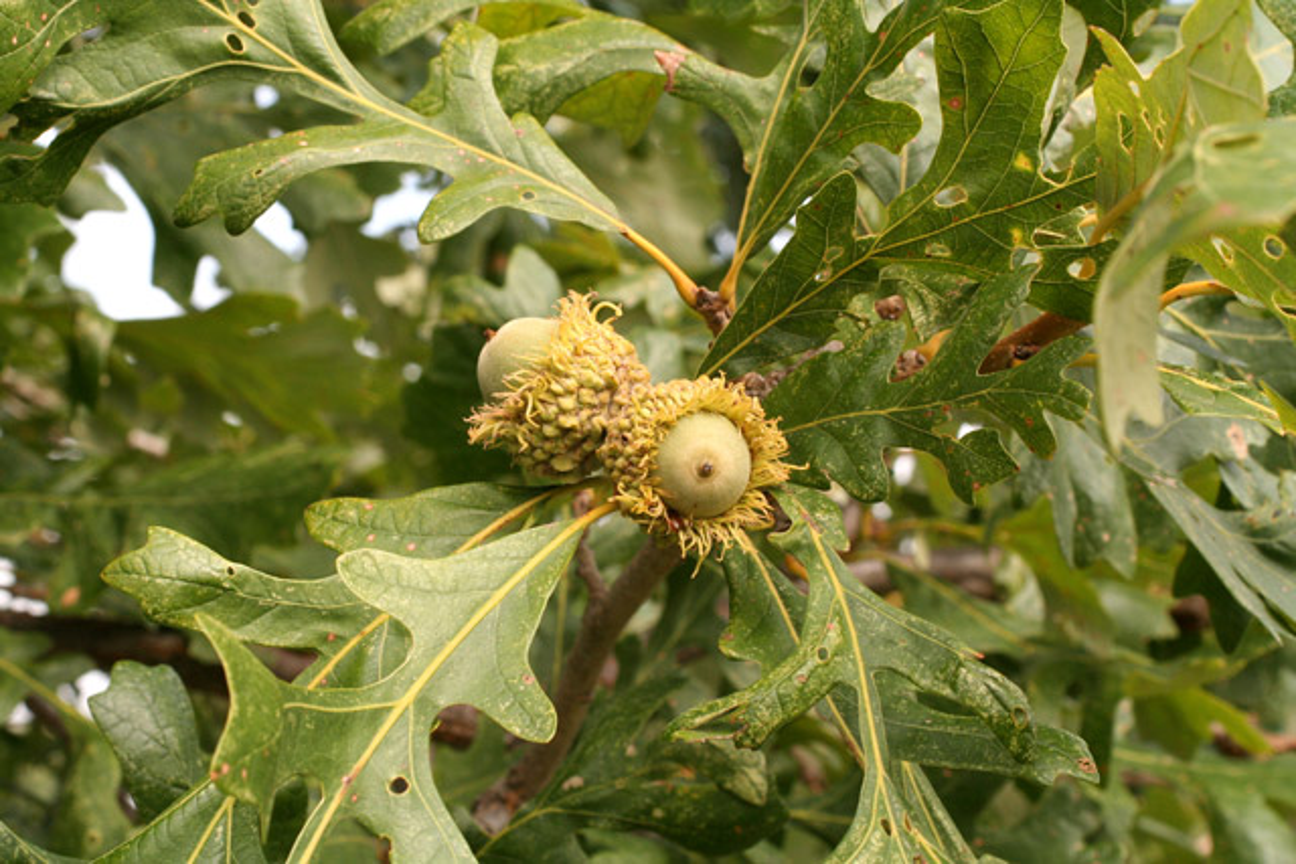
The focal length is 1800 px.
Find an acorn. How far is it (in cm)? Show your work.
Location: (555, 389)
Endpoints: (513, 458), (608, 304)
Apparent size = √((608 - 513)² + (458 - 304)²) = 181 px
True size ≈ 3.5 cm
Depth = focal length · true size / apparent size = 1800 · 3.5 / 181 = 34.8 cm
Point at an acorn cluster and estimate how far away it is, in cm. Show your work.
Location: (626, 427)
Endpoints: (484, 351), (768, 504)
Apparent size = √((768 - 484)² + (504 - 351)²) = 323 px
True size ≈ 6.2 cm
Depth = focal length · true size / apparent size = 1800 · 6.2 / 323 = 34.6 cm
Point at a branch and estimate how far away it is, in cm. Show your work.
Location: (578, 682)
Endpoints: (491, 832), (659, 545)
Apparent size = √((659 - 491)² + (832 - 545)²) = 333 px
True size ≈ 7.3 cm
Depth = focal length · true size / apparent size = 1800 · 7.3 / 333 = 39.5 cm
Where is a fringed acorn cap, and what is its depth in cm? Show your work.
Location: (695, 462)
Endpoints: (608, 429), (776, 484)
Apparent size = √((776 - 608)² + (484 - 429)²) = 177 px
True size ≈ 3.3 cm
Depth = focal length · true size / apparent size = 1800 · 3.3 / 177 = 33.6 cm
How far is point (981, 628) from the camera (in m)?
0.507
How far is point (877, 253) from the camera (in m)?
0.342
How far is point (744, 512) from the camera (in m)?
0.345
